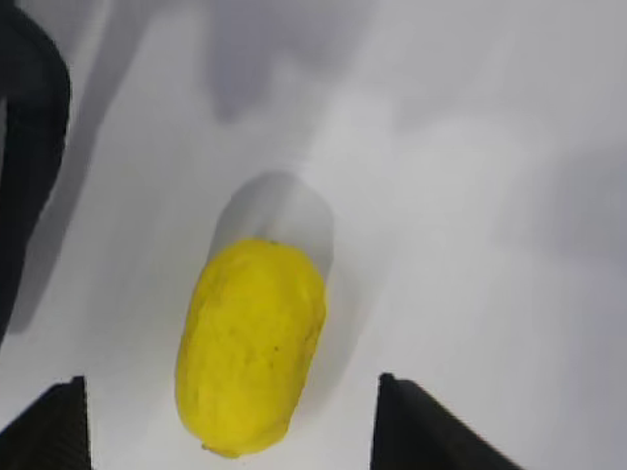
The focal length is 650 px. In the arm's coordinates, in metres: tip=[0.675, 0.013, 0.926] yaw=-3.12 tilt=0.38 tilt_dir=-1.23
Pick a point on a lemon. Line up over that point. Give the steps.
Lemon: pixel (255, 317)
Spot straight below the gripper: (252, 360)
Gap right in the picture ~ 0.001 m
Gap up in the picture ~ 0.012 m
Picture right, in the arm's axes = (cos(yaw), sin(yaw)) = (cos(-3.12), sin(-3.12)) = (-1.000, -0.022)
Picture up, in the arm's axes = (-sin(yaw), cos(yaw)) = (0.022, -1.000)
Move = gap right * picture right + gap up * picture up = 0.001 * (-1.000, -0.022) + 0.012 * (0.022, -1.000) = (-0.001, -0.012) m
Goal = tip + move = (0.675, 0.013) + (-0.001, -0.012) = (0.674, 0.001) m
Distance to move = sqrt((-0.001)**2 + (-0.012)**2) = 0.012 m
Lined up before the move (within 0.02 m)? 0.012 < 0.02, so yes
